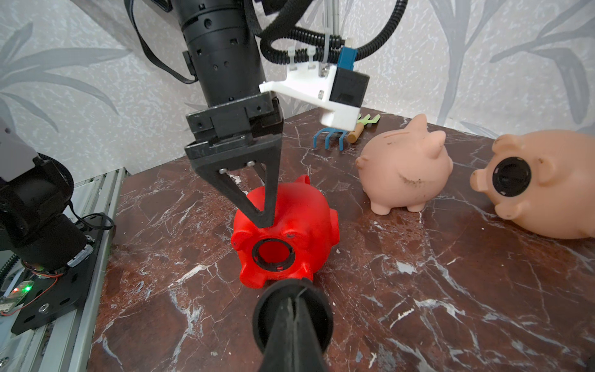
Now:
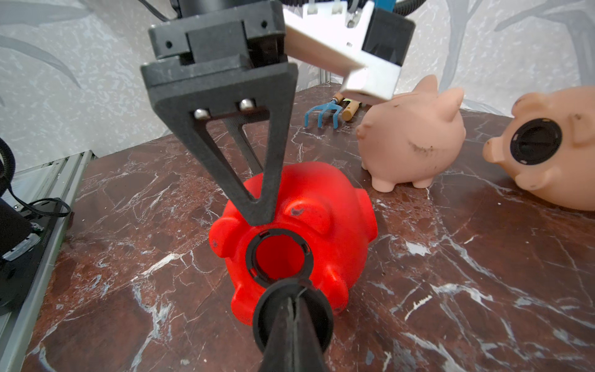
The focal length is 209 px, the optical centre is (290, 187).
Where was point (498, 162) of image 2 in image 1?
[482, 191]
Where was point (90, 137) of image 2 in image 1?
[124, 156]
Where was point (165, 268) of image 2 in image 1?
[194, 277]
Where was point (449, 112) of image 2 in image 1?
[434, 151]
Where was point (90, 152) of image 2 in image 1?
[124, 169]
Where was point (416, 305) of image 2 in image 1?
[400, 316]
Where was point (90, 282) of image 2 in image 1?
[136, 287]
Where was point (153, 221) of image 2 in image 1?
[183, 236]
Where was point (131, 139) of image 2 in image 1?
[158, 157]
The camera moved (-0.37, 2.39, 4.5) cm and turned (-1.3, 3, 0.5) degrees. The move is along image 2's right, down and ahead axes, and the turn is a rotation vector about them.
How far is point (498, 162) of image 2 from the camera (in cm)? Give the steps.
Match in image 1: (482, 191)
Lens distortion: small
With the camera's turn undone = (482, 191) rotated by (1.3, -3, -0.5) degrees = (463, 185)
Disparity in x = 463 − 498 = -35 px
Pixels from centre = 463 − 290 = 173 px
Depth = (focal length × move right − pixels from centre × move ahead) ÷ disparity = (209 × (-0.37) − 173 × 4.5) ÷ (-35) = (-77.33 − 778.5) ÷ (-35) = -855.83 ÷ (-35) = 24.5 cm
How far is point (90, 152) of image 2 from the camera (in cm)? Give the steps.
Match in image 1: (124, 169)
Lens distortion: small
With the camera's turn undone = (124, 169) rotated by (1.3, -3, -0.5) degrees = (105, 165)
Disparity in x = 105 − 90 = 15 px
Pixels from centre = 105 − 290 = -185 px
Depth = (focal length × move right − pixels from centre × move ahead) ÷ disparity = (209 × (-0.37) − (-185) × 4.5) ÷ 15 = (-77.33 − (-832.5)) ÷ 15 = 755.17 ÷ 15 = 50.3 cm
